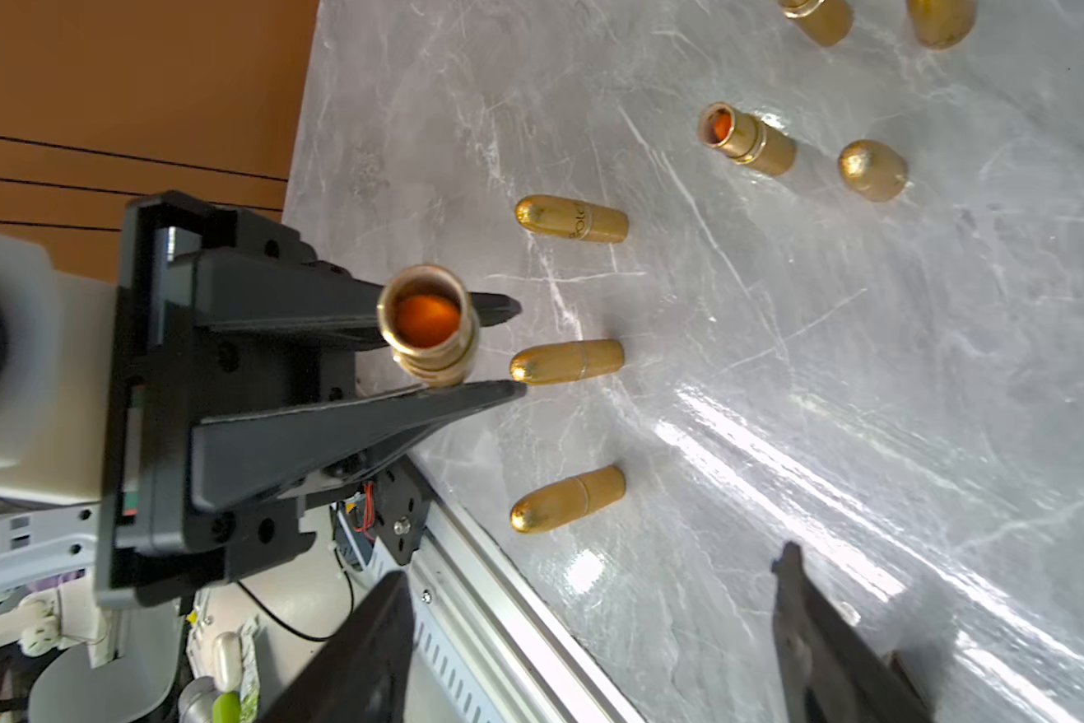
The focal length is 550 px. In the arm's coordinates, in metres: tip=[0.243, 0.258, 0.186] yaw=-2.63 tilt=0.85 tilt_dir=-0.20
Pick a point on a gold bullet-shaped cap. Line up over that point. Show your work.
Gold bullet-shaped cap: at (558, 504)
Spot straight below the gripper: (872, 438)
Offset right in the image ≈ -0.128 m
Offset up in the image ≈ -0.040 m
Image right, in the arm's axes = (cos(yaw), sin(yaw)) = (cos(-2.63), sin(-2.63)) = (-0.872, -0.490)
Image up, in the arm's axes = (-sin(yaw), cos(yaw)) = (0.490, -0.872)
Move = offset right × image right + offset up × image up = -0.128 × (-0.872, -0.490) + (-0.040) × (0.490, -0.872) = (0.092, 0.098) m
Goal = tip + move = (0.243, 0.258) + (0.092, 0.098) = (0.335, 0.356) m
Length of the move = √(0.092² + 0.098²) = 0.134 m
Lined up before the move (within 0.02 m)? 0.134 ≥ 0.02, so no
